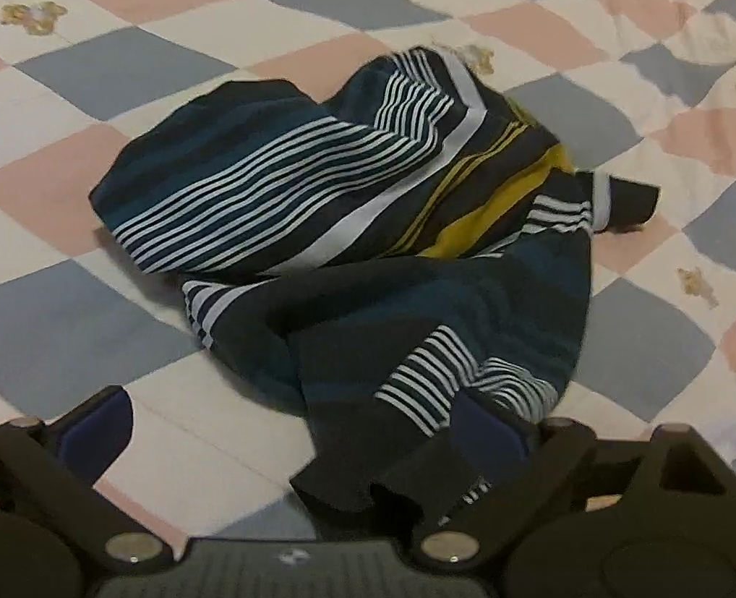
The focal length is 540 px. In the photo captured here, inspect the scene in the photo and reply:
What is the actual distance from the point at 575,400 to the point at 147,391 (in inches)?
12.76

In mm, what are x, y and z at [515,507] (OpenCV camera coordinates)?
(22, 31, 73)

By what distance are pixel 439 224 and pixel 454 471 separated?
203 millimetres

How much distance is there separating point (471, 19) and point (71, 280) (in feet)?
1.753

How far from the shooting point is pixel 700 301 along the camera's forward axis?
48.5 cm

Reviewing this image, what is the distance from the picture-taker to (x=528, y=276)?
0.414 m

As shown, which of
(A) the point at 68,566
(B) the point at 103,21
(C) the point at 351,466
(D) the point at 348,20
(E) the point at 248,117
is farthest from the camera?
(D) the point at 348,20

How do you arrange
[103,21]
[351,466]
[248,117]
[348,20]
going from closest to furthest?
[351,466] < [248,117] < [103,21] < [348,20]

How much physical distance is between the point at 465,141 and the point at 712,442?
0.368 meters

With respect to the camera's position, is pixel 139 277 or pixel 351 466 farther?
pixel 139 277

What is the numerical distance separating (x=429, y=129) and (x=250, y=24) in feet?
0.795

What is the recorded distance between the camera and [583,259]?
1.436 feet

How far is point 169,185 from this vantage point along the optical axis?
349 mm

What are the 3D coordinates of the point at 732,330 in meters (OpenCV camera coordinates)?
(0.403, 0.041, 0.492)

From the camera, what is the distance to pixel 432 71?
50.6 cm

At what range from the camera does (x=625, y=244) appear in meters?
0.493

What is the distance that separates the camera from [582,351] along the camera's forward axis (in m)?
0.424

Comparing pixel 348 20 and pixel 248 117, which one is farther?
pixel 348 20

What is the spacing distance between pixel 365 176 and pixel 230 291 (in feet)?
0.437

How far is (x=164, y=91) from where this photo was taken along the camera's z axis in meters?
0.458

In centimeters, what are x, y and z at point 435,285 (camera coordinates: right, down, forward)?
(4.7, -0.9, 37.1)

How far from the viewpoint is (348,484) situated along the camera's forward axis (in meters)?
0.303

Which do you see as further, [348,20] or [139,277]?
[348,20]
